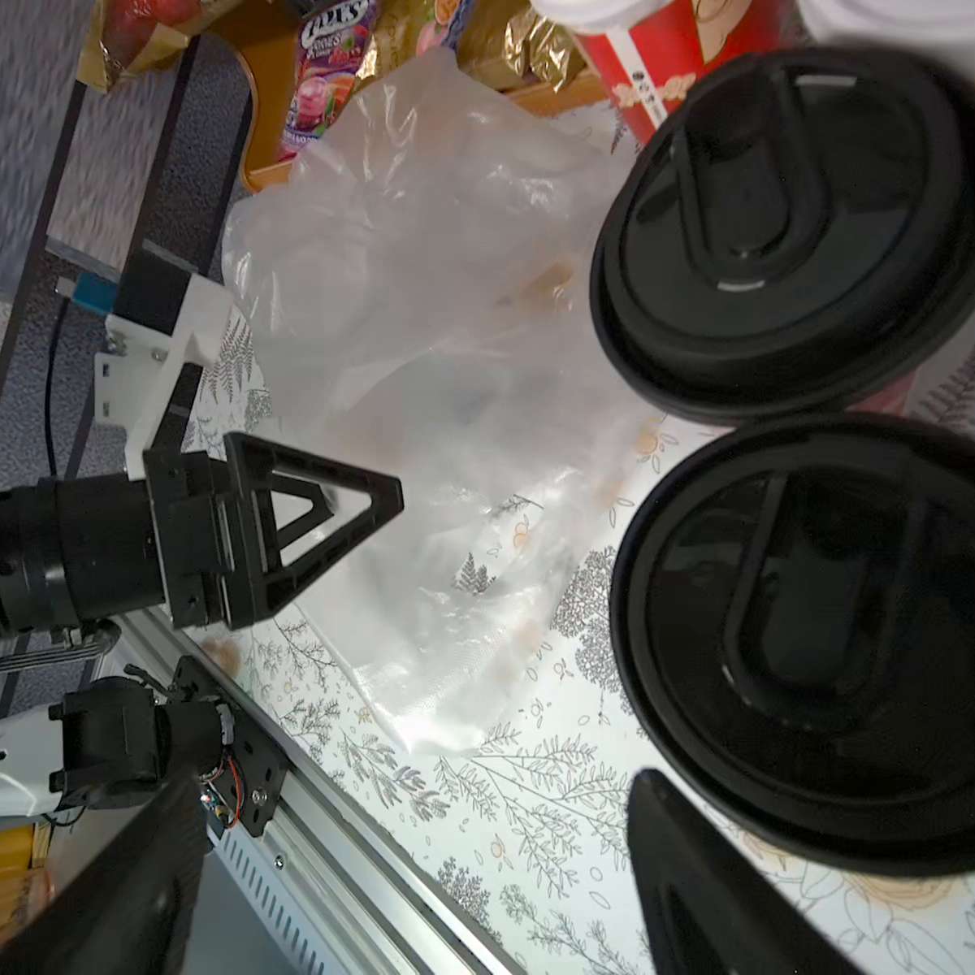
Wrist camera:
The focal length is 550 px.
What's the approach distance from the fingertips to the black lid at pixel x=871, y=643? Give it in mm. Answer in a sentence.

Moving straight along its axis, the tool tip reaches the level of the black lid at pixel x=871, y=643 after 19 mm.

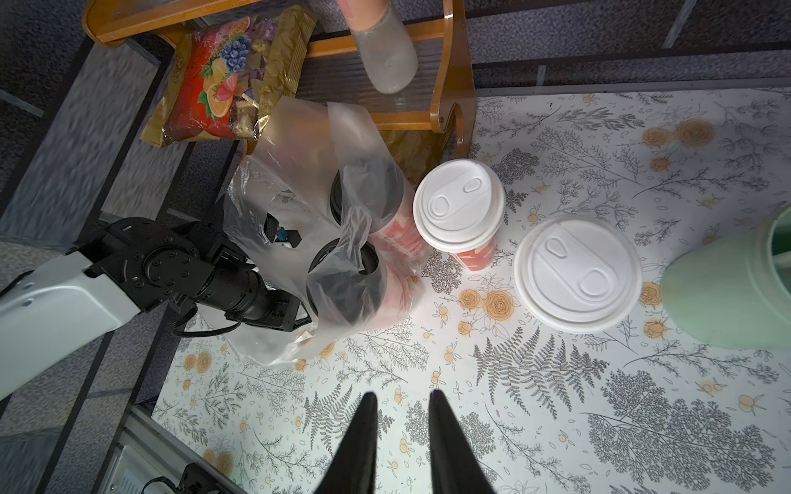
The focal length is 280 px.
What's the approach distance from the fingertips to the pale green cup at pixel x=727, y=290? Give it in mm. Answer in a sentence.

Moving straight along its axis, the tool tip reaches the level of the pale green cup at pixel x=727, y=290 after 136 mm.

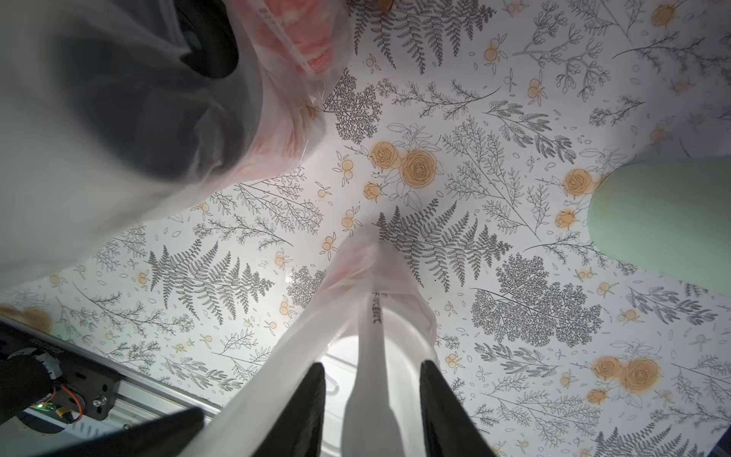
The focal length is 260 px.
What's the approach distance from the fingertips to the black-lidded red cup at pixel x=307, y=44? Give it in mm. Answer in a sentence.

Moving straight along its axis, the tool tip reaches the level of the black-lidded red cup at pixel x=307, y=44 after 175 mm.

